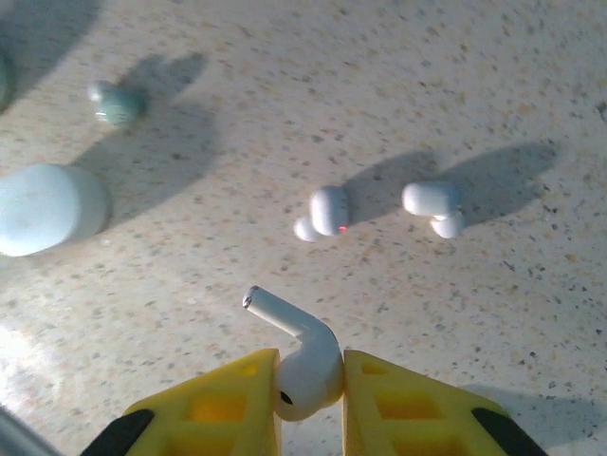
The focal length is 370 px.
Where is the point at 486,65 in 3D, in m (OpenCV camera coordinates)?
(0.073, -0.067, 0.147)

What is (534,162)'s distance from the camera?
14.6cm

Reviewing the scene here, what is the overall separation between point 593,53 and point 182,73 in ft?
0.567

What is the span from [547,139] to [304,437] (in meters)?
0.169

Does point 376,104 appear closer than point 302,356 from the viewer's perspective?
No

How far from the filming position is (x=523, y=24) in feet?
0.470

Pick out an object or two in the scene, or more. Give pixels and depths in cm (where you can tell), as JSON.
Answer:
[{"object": "white stemmed earbud", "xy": [302, 354]}, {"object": "mint case", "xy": [47, 210], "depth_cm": 17.1}, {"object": "small mint bud", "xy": [117, 104], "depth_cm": 17.4}]

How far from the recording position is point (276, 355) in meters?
0.086

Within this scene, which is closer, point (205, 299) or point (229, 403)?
point (229, 403)

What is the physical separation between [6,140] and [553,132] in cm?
27.3

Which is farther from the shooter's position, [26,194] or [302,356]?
[26,194]

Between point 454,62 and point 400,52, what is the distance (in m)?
0.022

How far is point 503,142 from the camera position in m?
0.148

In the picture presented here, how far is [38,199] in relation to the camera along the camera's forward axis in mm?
172

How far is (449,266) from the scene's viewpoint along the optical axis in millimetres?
157

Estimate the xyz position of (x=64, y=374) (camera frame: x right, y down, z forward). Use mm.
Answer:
(-137, 82, 210)

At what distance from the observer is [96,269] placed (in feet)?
0.654

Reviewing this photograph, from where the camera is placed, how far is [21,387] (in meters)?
0.218
